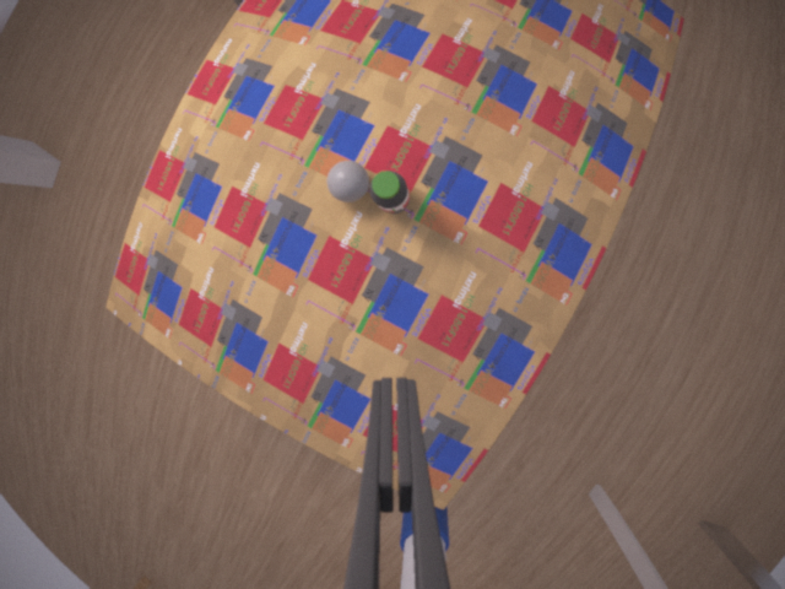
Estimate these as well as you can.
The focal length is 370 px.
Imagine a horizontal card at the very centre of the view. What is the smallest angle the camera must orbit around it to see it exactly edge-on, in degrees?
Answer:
82
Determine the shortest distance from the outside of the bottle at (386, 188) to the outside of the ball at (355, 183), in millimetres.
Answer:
11
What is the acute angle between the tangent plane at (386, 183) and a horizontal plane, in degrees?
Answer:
0
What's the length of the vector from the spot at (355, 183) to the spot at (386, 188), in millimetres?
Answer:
79
